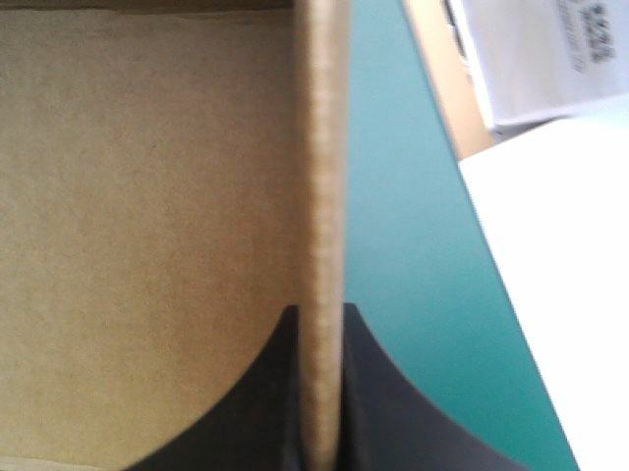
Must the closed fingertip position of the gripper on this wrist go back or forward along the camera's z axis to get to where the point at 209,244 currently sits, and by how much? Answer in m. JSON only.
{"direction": "forward", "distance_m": 0.035}

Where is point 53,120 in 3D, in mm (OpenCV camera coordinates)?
(-80, -28, 151)

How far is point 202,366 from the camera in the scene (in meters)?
0.17

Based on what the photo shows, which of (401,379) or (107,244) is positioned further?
(107,244)

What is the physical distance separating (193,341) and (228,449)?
4.20 inches

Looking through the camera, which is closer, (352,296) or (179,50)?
(179,50)

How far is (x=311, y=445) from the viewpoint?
0.277 ft

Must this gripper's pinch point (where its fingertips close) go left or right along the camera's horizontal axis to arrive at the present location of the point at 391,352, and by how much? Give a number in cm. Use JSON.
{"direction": "right", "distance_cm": 3.9}

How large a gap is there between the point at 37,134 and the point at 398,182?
0.16 m

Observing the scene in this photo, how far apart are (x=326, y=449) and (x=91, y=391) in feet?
0.40

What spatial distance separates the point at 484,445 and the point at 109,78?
0.450ft

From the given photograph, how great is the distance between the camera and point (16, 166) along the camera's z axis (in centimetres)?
15.5

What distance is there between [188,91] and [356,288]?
0.460 ft

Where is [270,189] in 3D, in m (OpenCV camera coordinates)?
(-0.013, -0.007, 0.152)

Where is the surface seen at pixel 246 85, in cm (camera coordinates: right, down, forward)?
(-2.0, -3.8, 14.6)

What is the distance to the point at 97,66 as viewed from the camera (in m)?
0.15

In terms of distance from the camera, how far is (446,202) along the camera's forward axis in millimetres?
252

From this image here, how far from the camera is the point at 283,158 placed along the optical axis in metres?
0.15

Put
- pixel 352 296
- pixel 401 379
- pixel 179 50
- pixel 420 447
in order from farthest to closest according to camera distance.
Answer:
pixel 352 296, pixel 179 50, pixel 401 379, pixel 420 447

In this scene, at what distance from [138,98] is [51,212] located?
47 millimetres

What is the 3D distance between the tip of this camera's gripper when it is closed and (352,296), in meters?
0.13

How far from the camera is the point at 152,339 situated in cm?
16.6

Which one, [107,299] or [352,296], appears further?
[352,296]

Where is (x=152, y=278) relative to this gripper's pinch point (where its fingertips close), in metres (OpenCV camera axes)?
(-0.054, -0.010, 0.038)

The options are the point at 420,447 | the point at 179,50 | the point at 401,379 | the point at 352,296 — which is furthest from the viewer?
the point at 352,296

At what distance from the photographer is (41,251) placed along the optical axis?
16.1 centimetres

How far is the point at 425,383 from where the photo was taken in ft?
0.84
